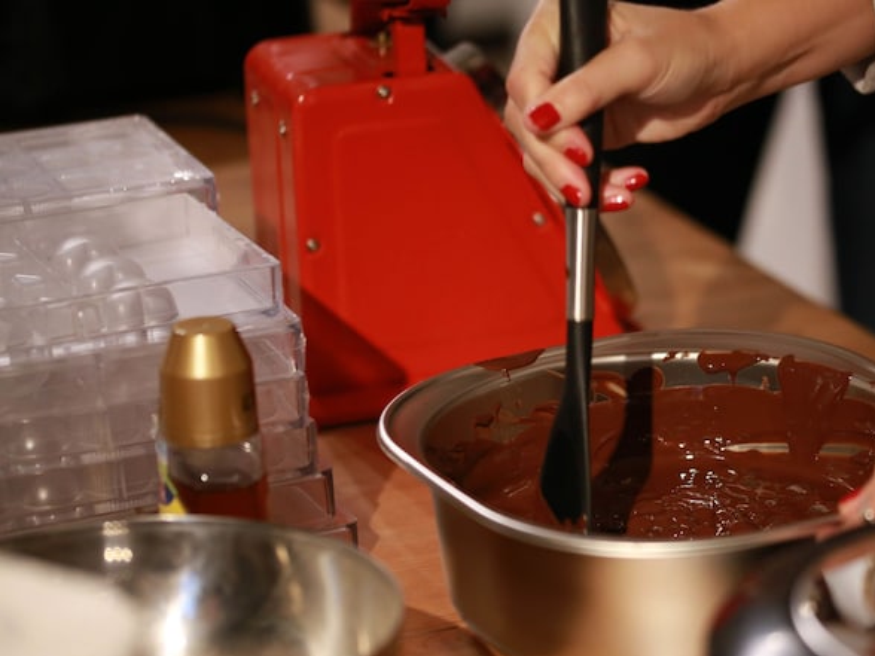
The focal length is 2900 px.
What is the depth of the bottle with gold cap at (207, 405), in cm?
106.9
